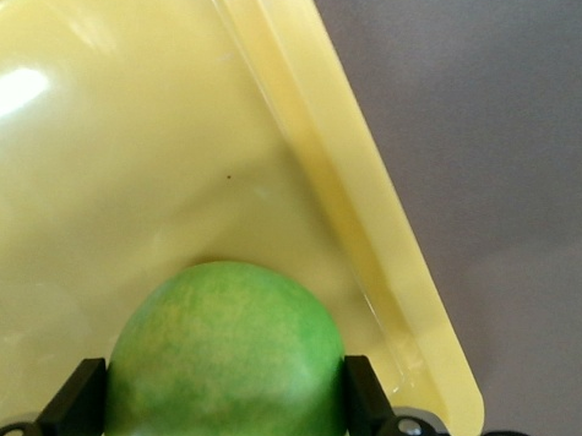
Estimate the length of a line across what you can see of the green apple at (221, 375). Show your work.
Physical size ≈ 7.1 cm
Edge pixels: (108, 375), (342, 375)
Size in the image = 342 - 108 = 234 px
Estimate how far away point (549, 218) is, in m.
0.186
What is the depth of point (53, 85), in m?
0.156
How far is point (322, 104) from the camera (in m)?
0.135
